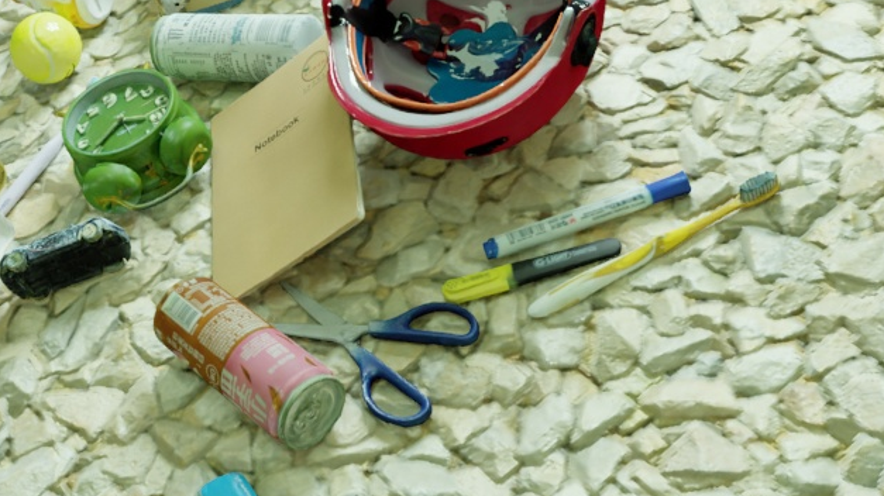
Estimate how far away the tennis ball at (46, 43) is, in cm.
119.0
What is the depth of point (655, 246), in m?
0.848
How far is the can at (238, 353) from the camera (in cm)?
87.6
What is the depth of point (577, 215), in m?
0.883
